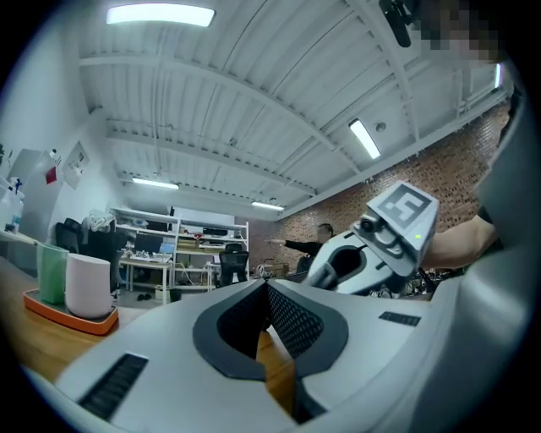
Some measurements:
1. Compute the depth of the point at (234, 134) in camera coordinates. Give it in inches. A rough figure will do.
83 in
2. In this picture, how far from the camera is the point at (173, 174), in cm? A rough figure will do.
294 cm
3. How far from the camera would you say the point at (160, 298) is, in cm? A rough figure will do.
167 cm
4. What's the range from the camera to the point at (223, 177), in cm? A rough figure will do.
334 cm
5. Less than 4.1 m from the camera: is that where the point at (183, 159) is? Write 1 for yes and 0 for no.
1
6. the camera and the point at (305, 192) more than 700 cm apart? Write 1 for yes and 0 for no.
0
